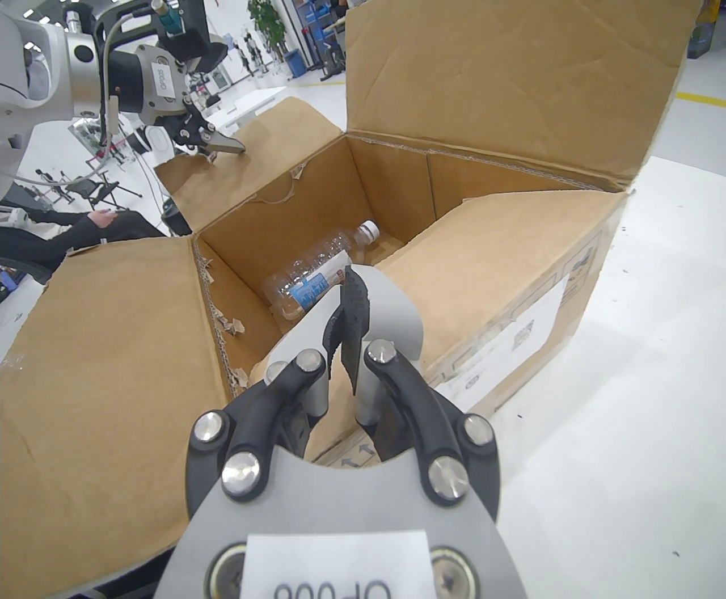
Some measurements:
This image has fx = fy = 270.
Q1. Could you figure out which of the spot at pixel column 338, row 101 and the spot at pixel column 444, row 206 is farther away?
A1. spot at pixel column 338, row 101

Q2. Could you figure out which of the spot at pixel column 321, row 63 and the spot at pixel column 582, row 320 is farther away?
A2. spot at pixel column 321, row 63

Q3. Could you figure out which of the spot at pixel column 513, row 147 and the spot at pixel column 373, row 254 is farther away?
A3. spot at pixel column 373, row 254

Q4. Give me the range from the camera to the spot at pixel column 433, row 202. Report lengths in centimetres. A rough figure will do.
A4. 28

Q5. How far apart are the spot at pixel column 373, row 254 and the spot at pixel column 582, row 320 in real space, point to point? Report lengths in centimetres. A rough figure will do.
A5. 26

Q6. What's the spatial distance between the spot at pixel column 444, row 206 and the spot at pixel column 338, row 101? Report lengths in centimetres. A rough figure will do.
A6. 365

